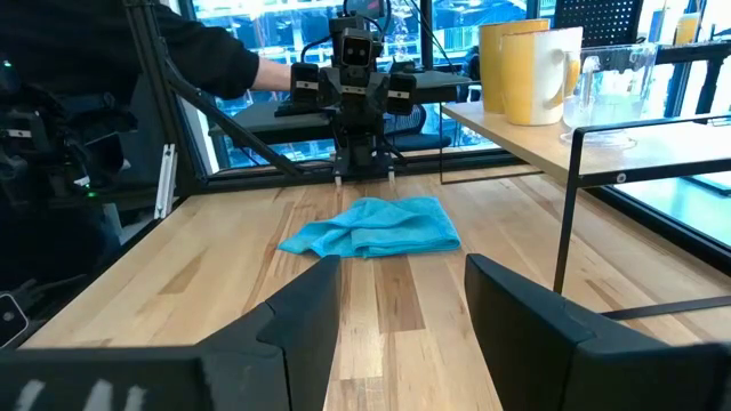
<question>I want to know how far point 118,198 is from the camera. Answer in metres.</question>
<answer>approx. 0.763 m</answer>
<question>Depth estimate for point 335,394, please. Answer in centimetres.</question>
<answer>approx. 28.9 cm</answer>
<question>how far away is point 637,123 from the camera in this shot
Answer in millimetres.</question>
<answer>approx. 275 mm</answer>
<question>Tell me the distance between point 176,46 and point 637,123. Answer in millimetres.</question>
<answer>approx. 746 mm</answer>
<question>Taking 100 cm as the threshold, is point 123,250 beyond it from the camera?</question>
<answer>no</answer>
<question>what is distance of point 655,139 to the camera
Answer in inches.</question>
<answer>approx. 13.0 in</answer>
